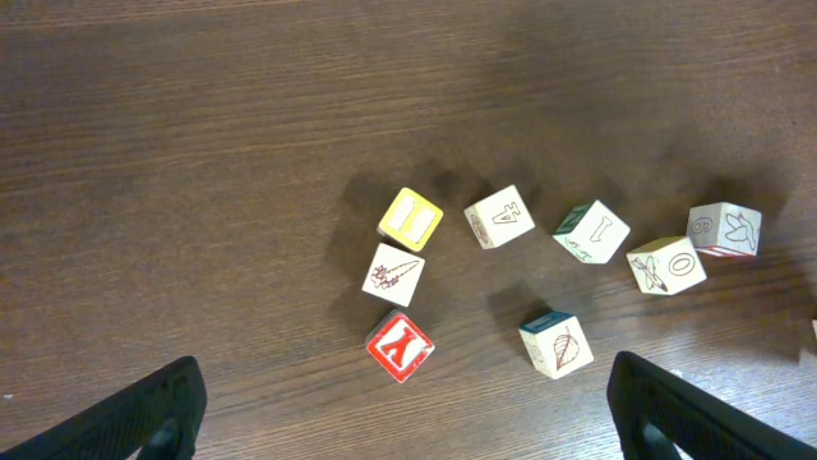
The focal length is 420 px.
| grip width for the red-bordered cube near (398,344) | 34 mm |
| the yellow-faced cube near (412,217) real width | 30 mm |
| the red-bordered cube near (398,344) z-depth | 245 mm |
